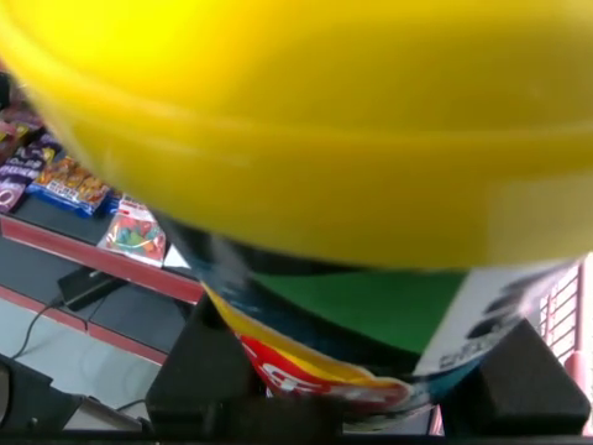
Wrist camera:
**Question:** Pixel (130,365) closer than 600 mm to the lens? Yes or no?
**Answer:** no

**Question:** Pixel (32,173) closer than 1000 mm to the lens? Yes or no?
**Answer:** yes

**Question:** Pixel (111,255) closer than 300 mm to the lens? Yes or no?
**Answer:** no

**Question:** Pixel (8,140) closer than 600 mm to the lens? Yes or no?
**Answer:** no

**Question:** Pixel (75,357) closer than 800 mm to the lens? Yes or no?
**Answer:** no

**Question:** Pixel (30,312) closer than 2000 mm to the lens? Yes or no?
**Answer:** yes

**Question:** Next, the distance between pixel (130,365) and pixel (111,255).
**Answer:** 553 mm

**Question:** Let me know the depth of pixel (74,281).
**Answer:** 1098 mm

